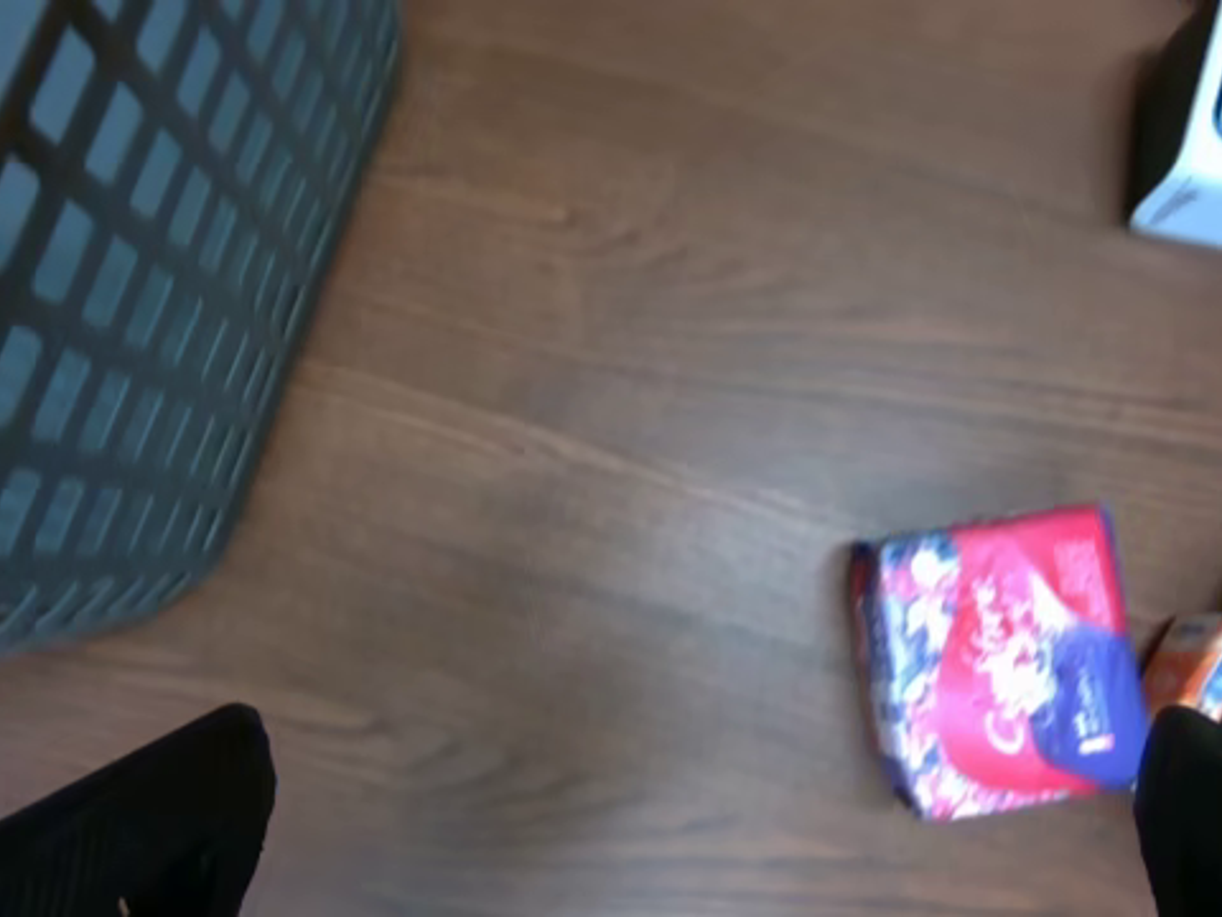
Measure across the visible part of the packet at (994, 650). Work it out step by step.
True span: about 12.8 cm
Edges: (970, 527), (1026, 804)
Span in pixels = sqrt((1026 - 970)^2 + (804 - 527)^2) = 283 px
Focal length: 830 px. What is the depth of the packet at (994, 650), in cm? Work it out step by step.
Depth = focal length * true span / span in pixels = 830 * 12.8 / 283 = 37.5 cm
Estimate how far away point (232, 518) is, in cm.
40.3
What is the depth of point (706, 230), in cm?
46.3
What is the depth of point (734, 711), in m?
0.424
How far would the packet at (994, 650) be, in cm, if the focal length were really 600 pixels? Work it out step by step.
Depth = focal length * true span / span in pixels = 600 * 12.8 / 283 = 27.1 cm
